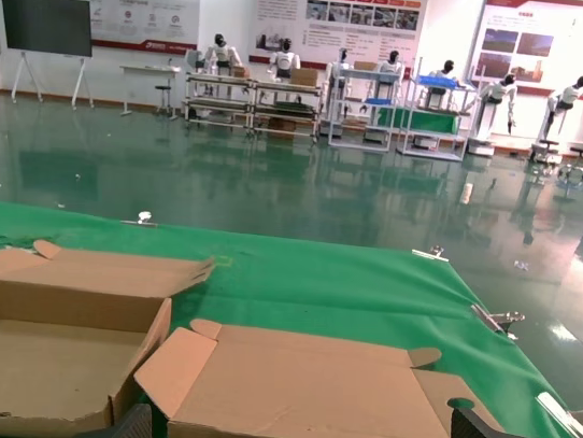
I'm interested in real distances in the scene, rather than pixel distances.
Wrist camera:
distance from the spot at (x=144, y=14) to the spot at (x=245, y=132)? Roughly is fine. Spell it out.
two hundred twenty-nine centimetres
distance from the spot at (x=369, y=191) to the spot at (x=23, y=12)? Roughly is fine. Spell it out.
five hundred sixty-six centimetres
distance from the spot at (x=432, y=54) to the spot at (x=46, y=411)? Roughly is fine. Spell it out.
six hundred ninety-nine centimetres
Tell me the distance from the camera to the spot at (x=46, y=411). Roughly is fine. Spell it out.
thirty-seven centimetres
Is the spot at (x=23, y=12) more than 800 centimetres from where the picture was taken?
no
